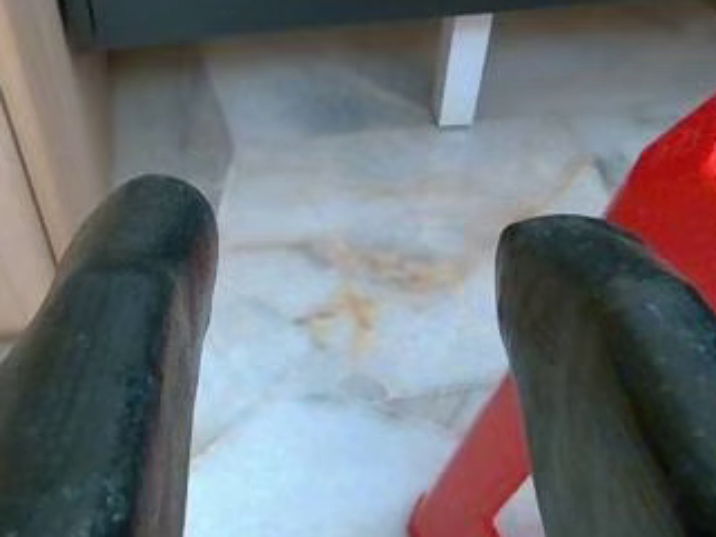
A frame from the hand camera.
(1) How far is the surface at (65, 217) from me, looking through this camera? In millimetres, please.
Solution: 595
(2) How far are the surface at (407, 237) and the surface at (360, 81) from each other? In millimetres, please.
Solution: 224
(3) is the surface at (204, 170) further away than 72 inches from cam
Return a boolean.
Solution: false
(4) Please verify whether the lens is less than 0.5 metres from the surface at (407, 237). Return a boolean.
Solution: false
